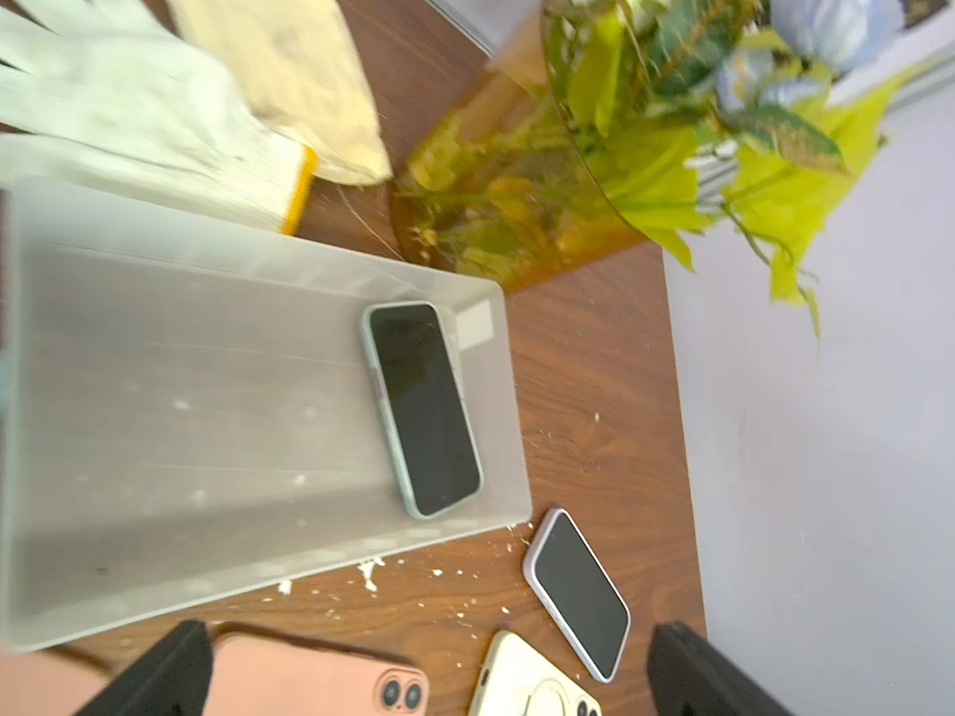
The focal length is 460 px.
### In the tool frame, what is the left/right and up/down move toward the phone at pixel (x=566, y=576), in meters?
The gripper should go 0.131 m to the right and 0.267 m down.

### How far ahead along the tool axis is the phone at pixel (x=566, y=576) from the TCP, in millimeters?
About 229 mm along the axis.

